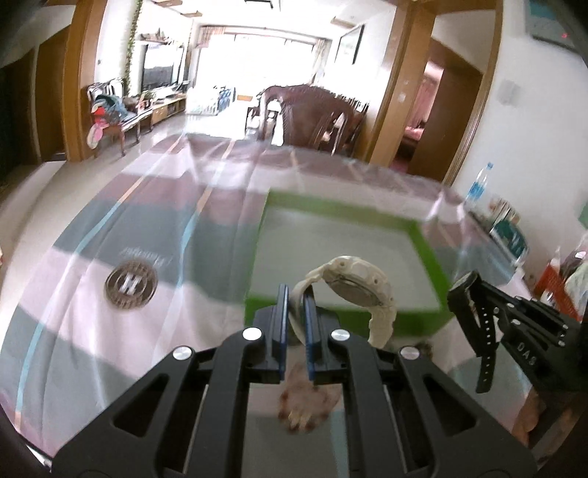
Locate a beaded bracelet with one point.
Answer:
(307, 405)

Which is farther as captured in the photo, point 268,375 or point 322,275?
point 322,275

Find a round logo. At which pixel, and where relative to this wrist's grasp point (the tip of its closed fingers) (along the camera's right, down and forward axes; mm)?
(131, 283), offset (-220, 33, 110)

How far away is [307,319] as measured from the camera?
0.090 m

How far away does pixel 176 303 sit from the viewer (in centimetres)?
24.4

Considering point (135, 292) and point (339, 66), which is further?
point (339, 66)

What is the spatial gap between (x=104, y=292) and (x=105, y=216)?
185 millimetres

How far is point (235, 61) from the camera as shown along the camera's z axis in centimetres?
406.0

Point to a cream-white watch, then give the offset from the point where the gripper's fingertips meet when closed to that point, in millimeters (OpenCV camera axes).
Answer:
(355,285), offset (34, -6, -10)

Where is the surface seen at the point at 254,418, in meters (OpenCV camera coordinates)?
(-0.039, 0.181, 0.163)

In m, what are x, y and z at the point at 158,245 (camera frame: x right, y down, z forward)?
(-0.212, 0.019, 0.306)

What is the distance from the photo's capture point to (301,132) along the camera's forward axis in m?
1.005

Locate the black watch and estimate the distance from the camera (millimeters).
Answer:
(474, 320), 132 millimeters

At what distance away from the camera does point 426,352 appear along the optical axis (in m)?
0.249

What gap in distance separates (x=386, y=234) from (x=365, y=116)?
96.35 inches

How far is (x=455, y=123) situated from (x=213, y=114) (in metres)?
4.348

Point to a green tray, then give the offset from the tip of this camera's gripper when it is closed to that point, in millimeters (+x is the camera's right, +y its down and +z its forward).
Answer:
(427, 260), offset (223, 11, 202)

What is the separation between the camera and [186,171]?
0.459m

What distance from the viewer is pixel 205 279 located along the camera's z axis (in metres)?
0.280

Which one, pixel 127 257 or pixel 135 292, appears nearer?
pixel 135 292

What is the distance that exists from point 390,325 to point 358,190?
52.7 cm

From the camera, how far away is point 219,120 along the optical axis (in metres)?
3.686
